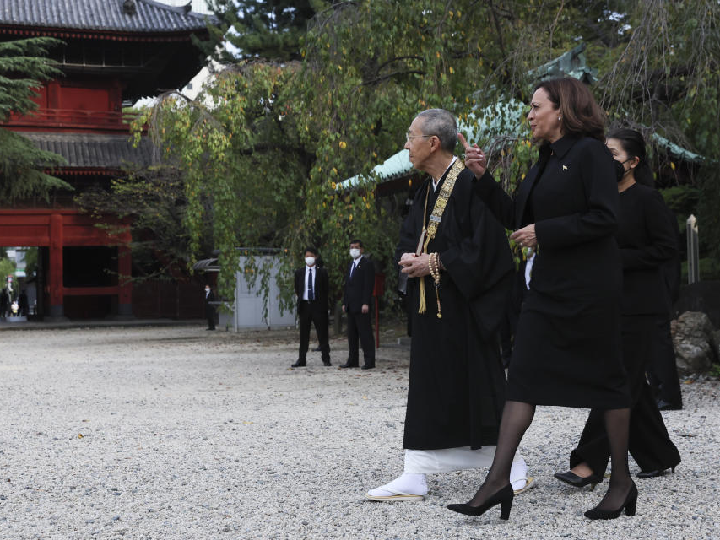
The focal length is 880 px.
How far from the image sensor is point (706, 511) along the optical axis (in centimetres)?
361

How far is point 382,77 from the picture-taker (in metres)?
9.79

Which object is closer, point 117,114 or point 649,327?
point 649,327

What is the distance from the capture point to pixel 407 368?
35.1 ft

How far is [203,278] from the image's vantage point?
2755cm

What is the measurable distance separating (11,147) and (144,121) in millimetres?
4021

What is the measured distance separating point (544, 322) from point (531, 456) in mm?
1631

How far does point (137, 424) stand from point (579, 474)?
3670 mm

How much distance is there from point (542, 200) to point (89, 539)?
7.31ft

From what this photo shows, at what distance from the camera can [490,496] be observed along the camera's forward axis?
338 centimetres

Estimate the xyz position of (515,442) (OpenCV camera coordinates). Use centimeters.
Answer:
(60, 67, 340)

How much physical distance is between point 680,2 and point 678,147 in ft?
6.64

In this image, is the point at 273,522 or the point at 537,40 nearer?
the point at 273,522

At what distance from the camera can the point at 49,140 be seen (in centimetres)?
2492

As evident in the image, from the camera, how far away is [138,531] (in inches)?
140

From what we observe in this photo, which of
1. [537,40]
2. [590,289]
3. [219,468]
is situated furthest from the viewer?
[537,40]

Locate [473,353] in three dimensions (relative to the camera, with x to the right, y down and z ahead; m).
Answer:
(0.48, 0.36, 3.76)

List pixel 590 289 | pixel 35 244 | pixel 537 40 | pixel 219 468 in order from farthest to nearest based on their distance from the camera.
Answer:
1. pixel 35 244
2. pixel 537 40
3. pixel 219 468
4. pixel 590 289

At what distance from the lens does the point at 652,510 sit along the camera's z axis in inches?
143

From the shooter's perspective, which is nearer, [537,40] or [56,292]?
[537,40]

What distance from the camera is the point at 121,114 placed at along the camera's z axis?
2604 centimetres

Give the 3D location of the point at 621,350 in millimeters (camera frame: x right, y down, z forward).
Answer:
(1032, 318, 3471)

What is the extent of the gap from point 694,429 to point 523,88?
138 inches
